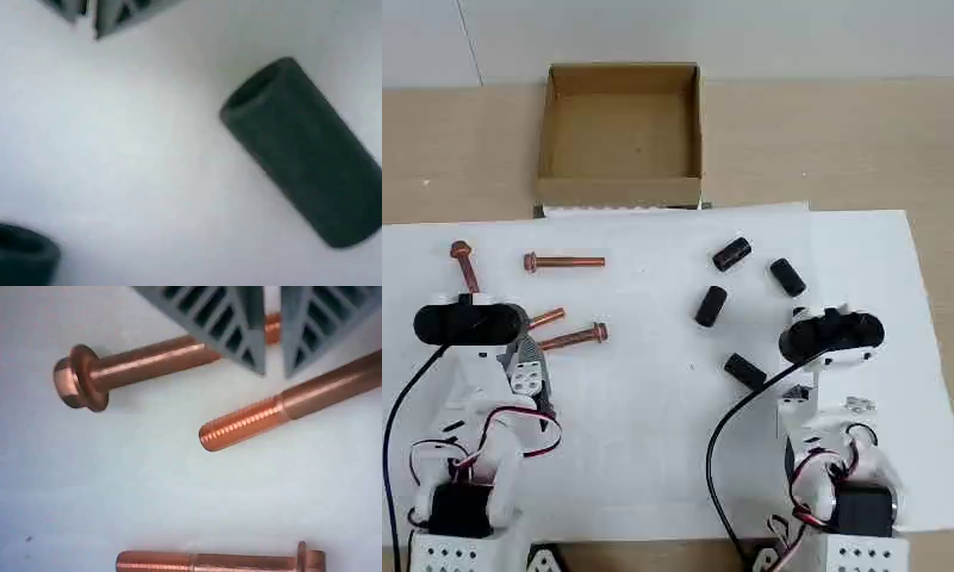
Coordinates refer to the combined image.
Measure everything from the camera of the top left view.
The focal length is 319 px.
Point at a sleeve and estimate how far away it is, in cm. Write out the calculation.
Pixel: (309, 152)
Endpoints: (248, 78), (375, 233)
Size in pixels = sqrt((375 - 248)^2 + (233 - 78)^2) = 200 px
Actual size: about 4.2 cm
Distance = focal length * actual size / size in pixels = 319 * 4.2 / 200 = 6.7 cm
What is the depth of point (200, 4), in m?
0.066
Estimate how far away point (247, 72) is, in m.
0.070
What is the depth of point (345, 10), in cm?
6.9
